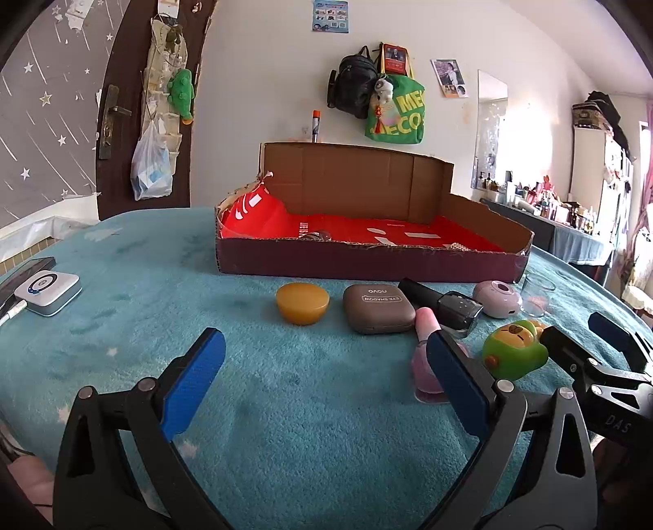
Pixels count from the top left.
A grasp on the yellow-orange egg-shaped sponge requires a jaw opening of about 3.5 cm.
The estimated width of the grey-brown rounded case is 5.0 cm.
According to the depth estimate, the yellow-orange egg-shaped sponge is 16.6 cm from the camera.
